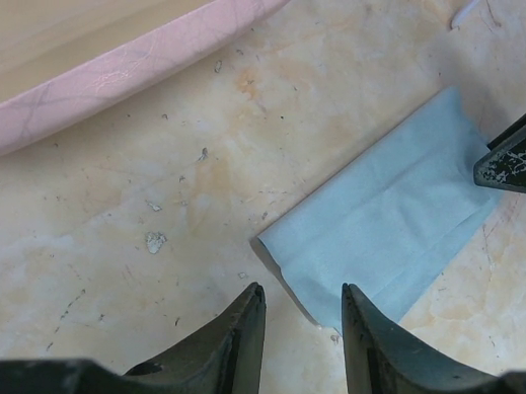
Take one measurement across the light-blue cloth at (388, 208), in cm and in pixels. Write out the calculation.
True size ≈ 7.2 cm
Edges: (351, 162), (439, 272)
Size in the image = √((439 - 351)² + (272 - 162)²) = 141 px
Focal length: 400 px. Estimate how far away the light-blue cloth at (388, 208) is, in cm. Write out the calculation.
Depth = focal length × true size / size in the image = 400 × 7.2 / 141 = 20.4 cm
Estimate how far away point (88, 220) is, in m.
0.157
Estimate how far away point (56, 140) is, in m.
0.156
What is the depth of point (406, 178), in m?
0.202
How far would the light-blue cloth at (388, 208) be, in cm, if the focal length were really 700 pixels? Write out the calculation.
Depth = focal length × true size / size in the image = 700 × 7.2 / 141 = 35.7 cm
